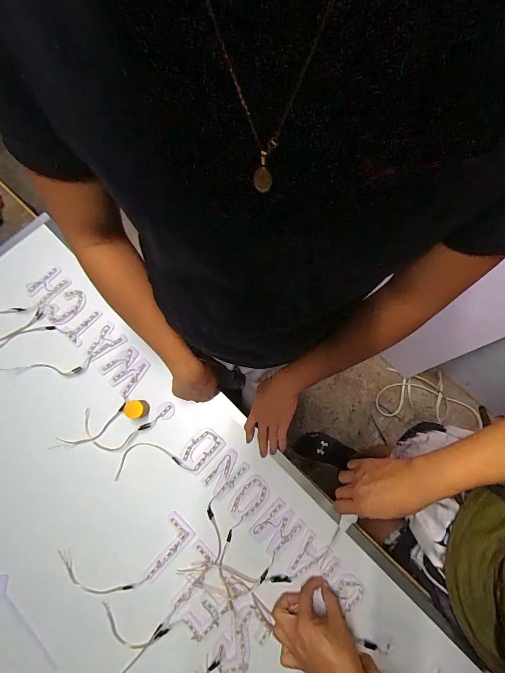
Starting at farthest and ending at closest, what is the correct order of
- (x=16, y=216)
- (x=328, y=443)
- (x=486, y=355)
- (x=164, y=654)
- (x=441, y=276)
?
(x=486, y=355) > (x=328, y=443) > (x=16, y=216) > (x=164, y=654) > (x=441, y=276)

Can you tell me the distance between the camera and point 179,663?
0.496 metres

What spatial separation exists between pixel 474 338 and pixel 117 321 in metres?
1.201

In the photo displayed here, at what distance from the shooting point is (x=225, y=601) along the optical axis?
0.517 metres

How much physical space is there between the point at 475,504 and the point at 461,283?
0.416m

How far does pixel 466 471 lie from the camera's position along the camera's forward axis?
38.9 centimetres

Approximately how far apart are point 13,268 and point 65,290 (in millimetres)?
174

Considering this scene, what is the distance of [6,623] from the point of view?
523 mm

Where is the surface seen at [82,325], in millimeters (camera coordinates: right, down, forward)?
(-342, -22, 608)

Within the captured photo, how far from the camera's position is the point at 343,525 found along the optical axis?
51.1 cm

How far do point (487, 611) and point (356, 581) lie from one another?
186mm

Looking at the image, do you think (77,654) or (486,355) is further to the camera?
(486,355)

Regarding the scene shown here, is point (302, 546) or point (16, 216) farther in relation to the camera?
point (16, 216)

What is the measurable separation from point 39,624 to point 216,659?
316mm

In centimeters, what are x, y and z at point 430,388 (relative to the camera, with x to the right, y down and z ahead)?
(82.0, 24.2, 139.0)

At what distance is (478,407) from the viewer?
1.404 m

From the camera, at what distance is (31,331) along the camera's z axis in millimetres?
600

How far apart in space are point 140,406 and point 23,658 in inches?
17.99

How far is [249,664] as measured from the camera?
1.640ft

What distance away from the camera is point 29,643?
51.9 centimetres

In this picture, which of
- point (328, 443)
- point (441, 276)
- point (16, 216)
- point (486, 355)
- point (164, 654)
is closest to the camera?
point (441, 276)

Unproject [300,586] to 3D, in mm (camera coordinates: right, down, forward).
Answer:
(84, 434, 522)

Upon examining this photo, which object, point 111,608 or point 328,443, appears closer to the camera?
point 111,608
